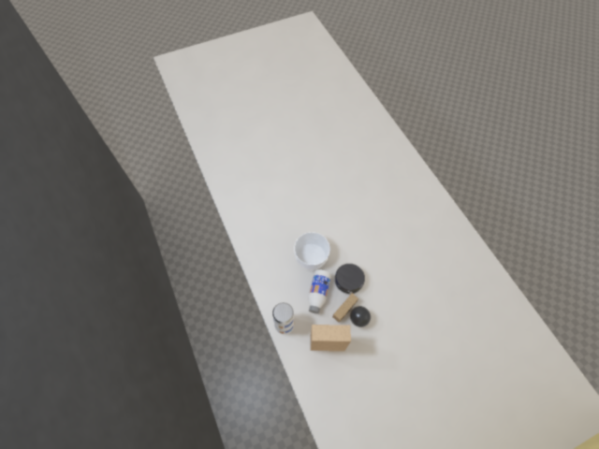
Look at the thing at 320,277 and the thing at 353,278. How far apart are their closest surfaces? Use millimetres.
10
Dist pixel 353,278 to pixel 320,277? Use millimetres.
94
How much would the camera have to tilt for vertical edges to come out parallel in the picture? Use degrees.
63
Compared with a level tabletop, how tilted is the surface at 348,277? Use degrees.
0
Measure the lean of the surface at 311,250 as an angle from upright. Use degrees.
90
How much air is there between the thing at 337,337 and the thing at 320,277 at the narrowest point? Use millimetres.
56
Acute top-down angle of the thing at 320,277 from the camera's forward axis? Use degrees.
13
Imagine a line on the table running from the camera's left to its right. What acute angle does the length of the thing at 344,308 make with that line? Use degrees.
48
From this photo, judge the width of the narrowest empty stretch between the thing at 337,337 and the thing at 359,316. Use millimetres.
36
